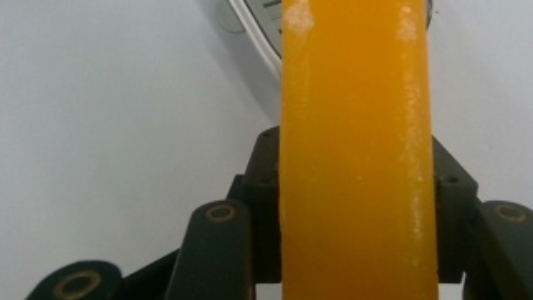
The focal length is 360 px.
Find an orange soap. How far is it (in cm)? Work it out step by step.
Position in the image: (355, 169)
Endpoints: (281, 136), (430, 131)
Size in the image = sqrt((430 - 281)**2 + (136 - 131)**2) = 149 px
True size ~ 3.0 cm
Depth = focal length * true size / size in the image = 360 * 3.0 / 149 = 7.2 cm
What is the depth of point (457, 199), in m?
0.077
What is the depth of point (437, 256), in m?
0.078
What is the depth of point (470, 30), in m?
0.229
